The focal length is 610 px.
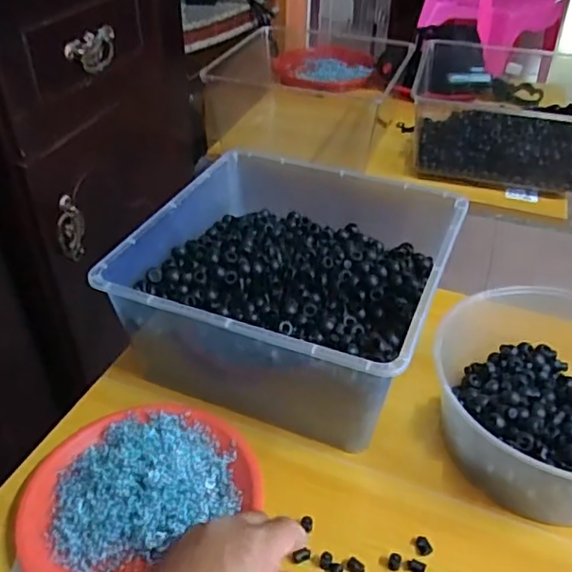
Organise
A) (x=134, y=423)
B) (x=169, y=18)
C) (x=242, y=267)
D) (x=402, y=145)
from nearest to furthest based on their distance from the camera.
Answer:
1. (x=134, y=423)
2. (x=242, y=267)
3. (x=169, y=18)
4. (x=402, y=145)

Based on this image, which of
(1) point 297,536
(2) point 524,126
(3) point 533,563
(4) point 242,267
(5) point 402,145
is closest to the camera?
(1) point 297,536

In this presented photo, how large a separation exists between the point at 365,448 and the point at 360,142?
63.8 centimetres

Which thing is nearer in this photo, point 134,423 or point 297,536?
point 297,536

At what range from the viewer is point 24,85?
0.618 metres

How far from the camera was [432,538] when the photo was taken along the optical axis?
1.660 feet

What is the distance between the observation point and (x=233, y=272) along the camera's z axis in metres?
0.636

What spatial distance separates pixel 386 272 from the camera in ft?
2.141

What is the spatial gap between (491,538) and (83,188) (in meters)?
0.586

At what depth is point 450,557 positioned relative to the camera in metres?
0.493

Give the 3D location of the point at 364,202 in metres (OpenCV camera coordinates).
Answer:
(0.092, -0.099, 0.713)

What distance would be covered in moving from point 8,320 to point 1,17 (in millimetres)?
396

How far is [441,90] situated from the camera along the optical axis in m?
1.113

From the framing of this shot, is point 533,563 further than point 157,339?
No

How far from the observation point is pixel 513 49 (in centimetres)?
194.1

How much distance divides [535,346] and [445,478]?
0.178m

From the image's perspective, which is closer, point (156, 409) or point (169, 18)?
point (156, 409)

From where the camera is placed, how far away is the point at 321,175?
717mm

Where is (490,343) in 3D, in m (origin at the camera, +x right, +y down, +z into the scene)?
(0.216, 0.061, 0.640)

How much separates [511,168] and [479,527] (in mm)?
584

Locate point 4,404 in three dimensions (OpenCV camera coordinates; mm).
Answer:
(-395, 167, 849)

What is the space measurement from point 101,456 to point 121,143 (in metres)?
0.431

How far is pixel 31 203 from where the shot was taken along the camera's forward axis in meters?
0.681
